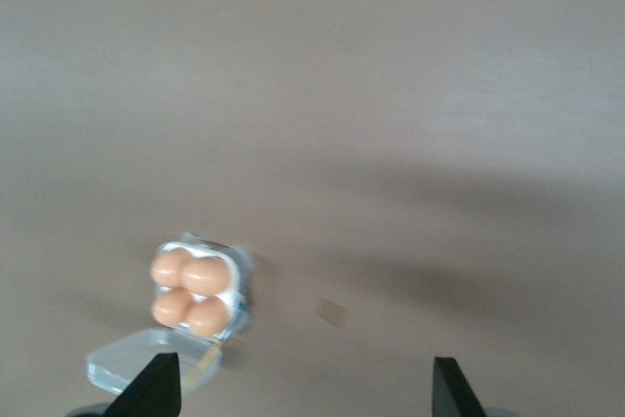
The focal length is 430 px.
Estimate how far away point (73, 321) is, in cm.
59.9
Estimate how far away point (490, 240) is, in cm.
38.0
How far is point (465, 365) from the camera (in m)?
0.405
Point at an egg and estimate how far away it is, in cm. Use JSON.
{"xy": [166, 268], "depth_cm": 46.0}
